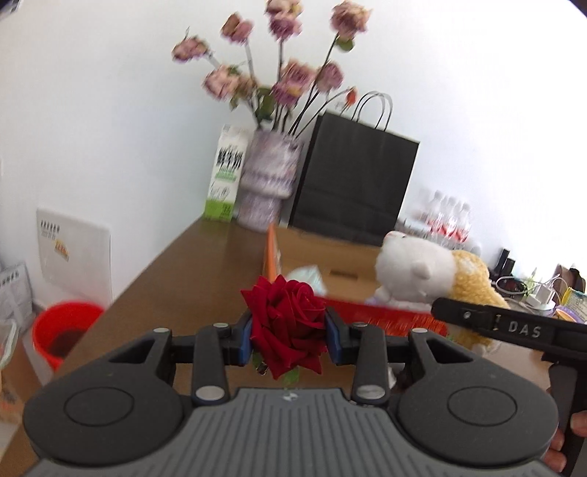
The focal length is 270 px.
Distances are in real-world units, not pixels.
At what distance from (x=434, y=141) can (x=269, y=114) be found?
508 mm

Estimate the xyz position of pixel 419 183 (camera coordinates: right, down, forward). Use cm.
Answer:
(39.3, -19.0, 75.8)

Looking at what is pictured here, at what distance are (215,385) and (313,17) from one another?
87.3 cm

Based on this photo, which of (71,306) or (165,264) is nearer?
(165,264)

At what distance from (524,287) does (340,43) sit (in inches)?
41.34

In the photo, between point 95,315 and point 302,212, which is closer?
point 302,212

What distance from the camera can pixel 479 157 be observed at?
0.726 m

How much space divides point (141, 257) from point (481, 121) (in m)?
1.232

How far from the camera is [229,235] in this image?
1.995ft

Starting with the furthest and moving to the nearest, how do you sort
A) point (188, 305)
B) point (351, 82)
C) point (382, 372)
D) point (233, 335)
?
point (351, 82) > point (188, 305) > point (233, 335) > point (382, 372)

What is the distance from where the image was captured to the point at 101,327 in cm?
23.6

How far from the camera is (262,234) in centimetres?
66.5

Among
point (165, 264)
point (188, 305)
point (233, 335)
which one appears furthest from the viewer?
point (165, 264)

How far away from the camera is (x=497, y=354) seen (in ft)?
1.210

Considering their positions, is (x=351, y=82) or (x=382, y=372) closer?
(x=382, y=372)

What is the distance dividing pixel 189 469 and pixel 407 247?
205 millimetres

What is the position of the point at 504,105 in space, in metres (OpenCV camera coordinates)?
(0.762, -0.500, 0.657)

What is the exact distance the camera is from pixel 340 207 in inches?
26.29

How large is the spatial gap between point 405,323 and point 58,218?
3.764 feet

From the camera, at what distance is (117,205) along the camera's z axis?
2.500 feet

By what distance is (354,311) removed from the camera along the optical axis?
0.986 ft

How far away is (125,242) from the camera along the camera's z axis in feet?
2.637

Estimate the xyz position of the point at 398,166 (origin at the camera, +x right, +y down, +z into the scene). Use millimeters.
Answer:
(269, -197, 628)
